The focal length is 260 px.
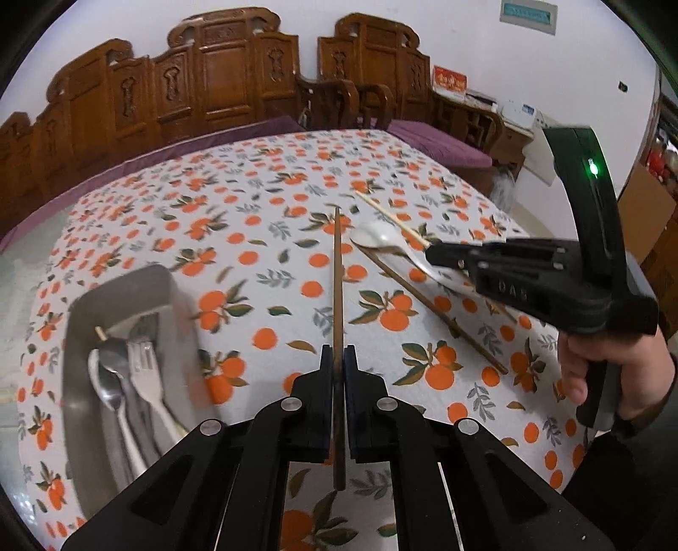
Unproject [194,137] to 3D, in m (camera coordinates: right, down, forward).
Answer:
(-0.643, -0.677, 0.892)

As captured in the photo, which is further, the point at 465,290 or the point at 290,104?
the point at 290,104

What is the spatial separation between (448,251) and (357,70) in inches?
53.89

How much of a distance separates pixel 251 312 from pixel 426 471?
20.7 centimetres

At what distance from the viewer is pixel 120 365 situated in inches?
6.32

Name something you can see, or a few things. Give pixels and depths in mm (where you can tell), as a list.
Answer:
- grey metal tray (127, 293): 184 mm
- dark brown chopstick (337, 280)
- metal spoon (111, 382)

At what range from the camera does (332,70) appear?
966 millimetres

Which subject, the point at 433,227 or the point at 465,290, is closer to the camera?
the point at 465,290

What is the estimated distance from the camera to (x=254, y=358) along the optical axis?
20.0 centimetres

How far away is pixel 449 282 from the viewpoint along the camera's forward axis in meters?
0.275

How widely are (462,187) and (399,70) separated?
1.190 metres

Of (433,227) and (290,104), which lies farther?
(290,104)

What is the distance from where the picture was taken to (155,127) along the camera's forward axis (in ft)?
2.540

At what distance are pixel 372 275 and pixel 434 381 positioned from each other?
4.91 inches

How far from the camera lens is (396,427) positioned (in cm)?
6.7

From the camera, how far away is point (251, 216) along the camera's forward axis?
320 mm

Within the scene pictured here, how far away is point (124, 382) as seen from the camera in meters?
0.159

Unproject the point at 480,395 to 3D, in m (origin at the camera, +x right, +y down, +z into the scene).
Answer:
(0.125, 0.094, 0.191)
